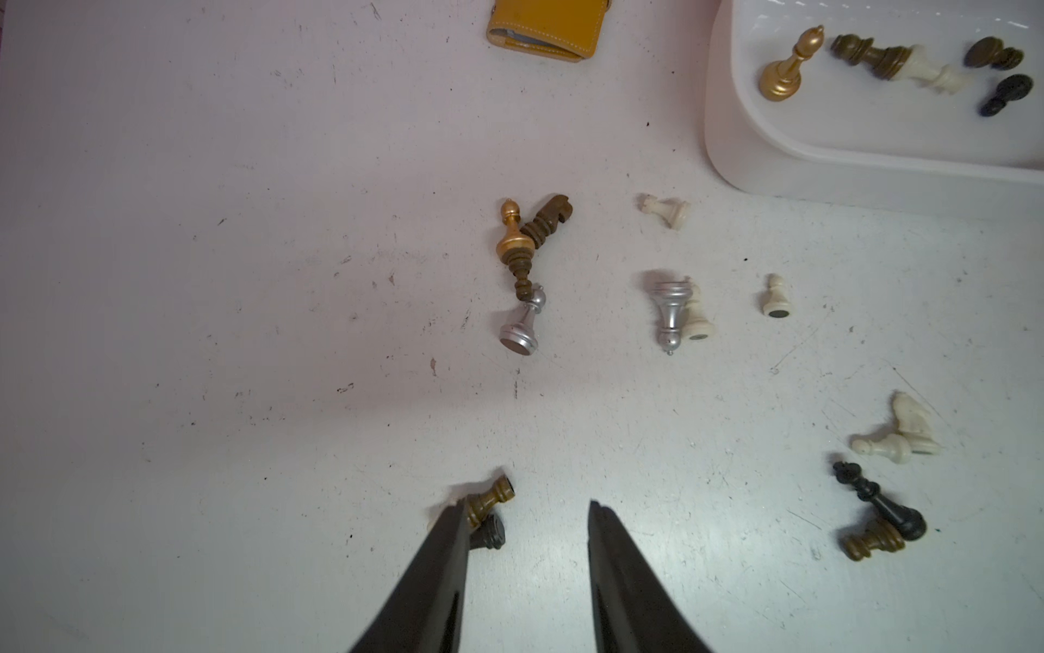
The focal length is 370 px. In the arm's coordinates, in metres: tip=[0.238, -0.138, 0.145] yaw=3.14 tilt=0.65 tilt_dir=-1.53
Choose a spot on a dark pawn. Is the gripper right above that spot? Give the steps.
Dark pawn: at (487, 538)
Spot straight below the gripper: (530, 448)
Gap right in the image ≈ -0.025 m
Gap up in the image ≈ -0.044 m
Image right, in the arm's axes = (cos(yaw), sin(yaw)) = (cos(3.14), sin(3.14)) = (-1.000, 0.002)
Image up, in the arm's axes = (-sin(yaw), cos(yaw)) = (-0.002, -1.000)
Move = gap right · image right + gap up · image up = -0.025 · (-1.000, 0.002) + (-0.044) · (-0.002, -1.000) = (0.025, 0.044) m
New position = tip + move = (0.238, -0.138) + (0.025, 0.044) = (0.263, -0.094) m
Distance to move = √(0.025² + 0.044²) = 0.051 m
Lined up (within 0.02 m)? 0.051 ≥ 0.02, so no
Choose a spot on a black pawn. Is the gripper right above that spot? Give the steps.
Black pawn: at (904, 518)
Spot straight below the gripper: (530, 448)
Gap right in the image ≈ 0.208 m
Gap up in the image ≈ -0.033 m
Image right, in the arm's axes = (cos(yaw), sin(yaw)) = (cos(3.14), sin(3.14)) = (-1.000, 0.002)
Image up, in the arm's axes = (-sin(yaw), cos(yaw)) = (-0.002, -1.000)
Move = gap right · image right + gap up · image up = 0.208 · (-1.000, 0.002) + (-0.033) · (-0.002, -1.000) = (-0.208, 0.033) m
New position = tip + move = (0.238, -0.138) + (-0.208, 0.033) = (0.030, -0.105) m
Distance to move = √((-0.208)² + 0.033²) = 0.211 m
Lined up (within 0.02 m)? 0.211 ≥ 0.02, so no
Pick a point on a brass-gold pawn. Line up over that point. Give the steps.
Brass-gold pawn: at (781, 78)
Spot straight below the gripper: (530, 448)
Gap right in the image ≈ 0.168 m
Gap up in the image ≈ 0.224 m
Image right, in the arm's axes = (cos(yaw), sin(yaw)) = (cos(3.14), sin(3.14)) = (-1.000, 0.002)
Image up, in the arm's axes = (-sin(yaw), cos(yaw)) = (-0.002, -1.000)
Move = gap right · image right + gap up · image up = 0.168 · (-1.000, 0.002) + 0.224 · (-0.002, -1.000) = (-0.168, -0.224) m
New position = tip + move = (0.238, -0.138) + (-0.168, -0.224) = (0.070, -0.362) m
Distance to move = √((-0.168)² + (-0.224)²) = 0.280 m
Lined up already (within 0.02 m)? 0.280 ≥ 0.02, so no
